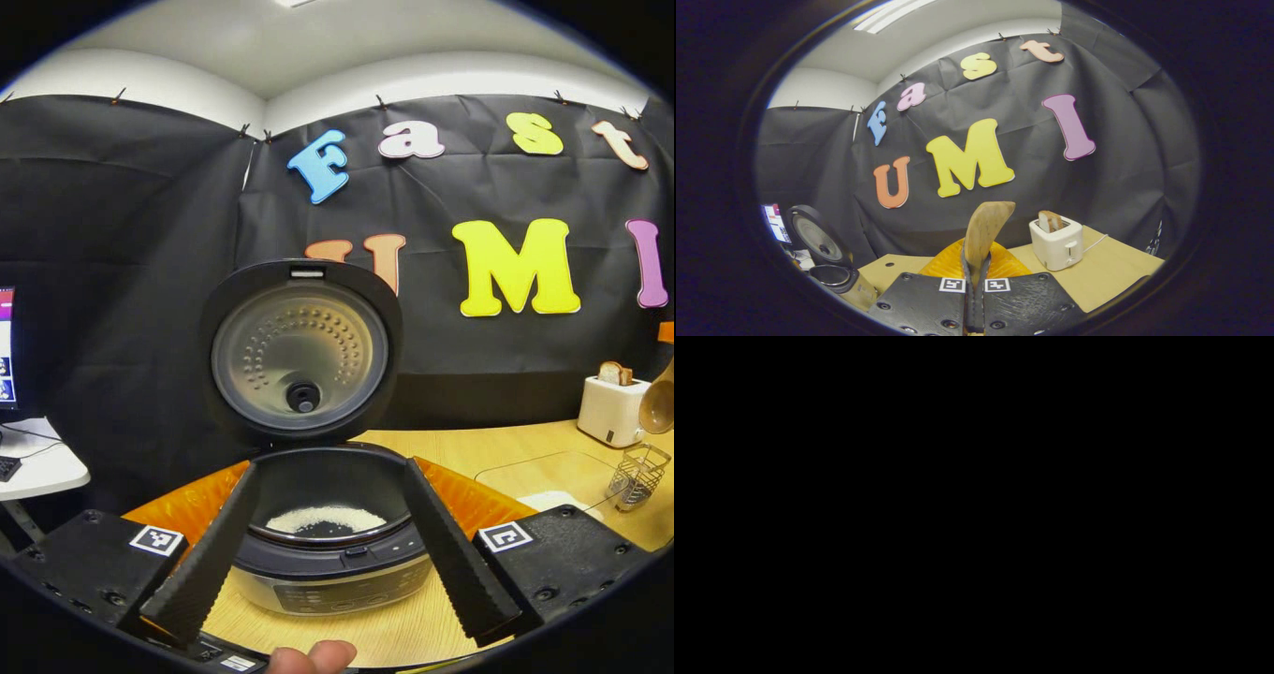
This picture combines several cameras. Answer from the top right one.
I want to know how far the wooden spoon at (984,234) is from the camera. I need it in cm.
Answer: 9.9 cm
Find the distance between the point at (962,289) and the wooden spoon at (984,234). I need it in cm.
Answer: 4.7 cm
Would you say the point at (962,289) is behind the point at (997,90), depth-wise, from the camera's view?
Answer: No
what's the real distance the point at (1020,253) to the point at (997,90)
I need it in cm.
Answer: 83.5 cm
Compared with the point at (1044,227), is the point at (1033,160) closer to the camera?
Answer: No
